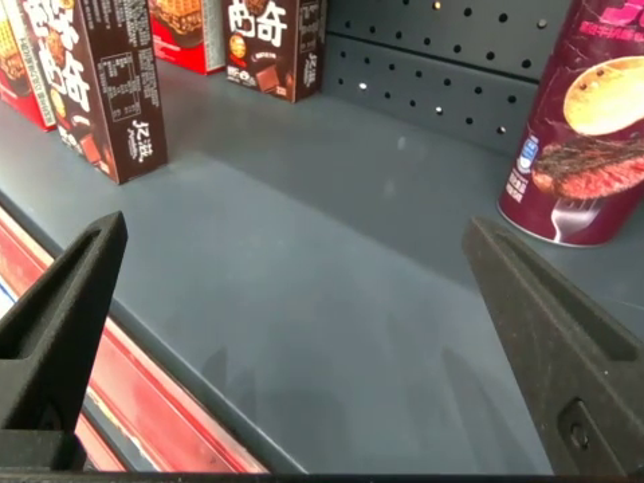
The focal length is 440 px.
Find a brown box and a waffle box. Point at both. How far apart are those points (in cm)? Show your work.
Brown box: pixel (273, 27), depth ≈ 41.7 cm
Waffle box: pixel (177, 31), depth ≈ 48.4 cm
Offset across the image ≈ 10.9 cm
Depth offset = 48.4 − 41.7 = 6.7 cm
Total distance = √(offset across the image² + depth offset²) = √(10.9² + 6.7²) = 12.8 cm
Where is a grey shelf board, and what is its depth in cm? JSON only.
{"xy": [299, 301], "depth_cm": 25.1}
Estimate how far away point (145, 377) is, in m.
0.219
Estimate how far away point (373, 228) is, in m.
0.299
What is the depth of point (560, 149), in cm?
25.7
